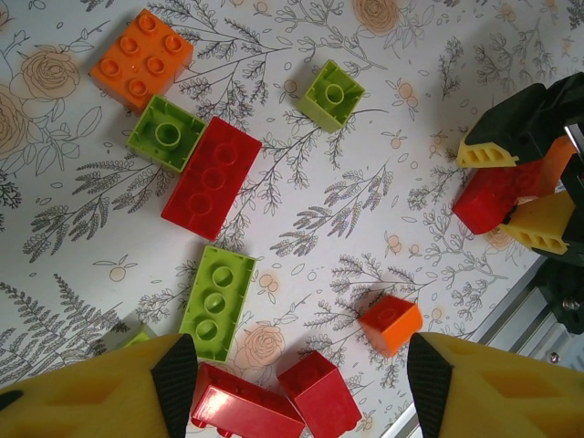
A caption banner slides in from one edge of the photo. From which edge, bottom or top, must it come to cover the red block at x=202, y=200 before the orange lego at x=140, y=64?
bottom

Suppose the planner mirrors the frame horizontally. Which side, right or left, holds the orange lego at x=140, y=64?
right

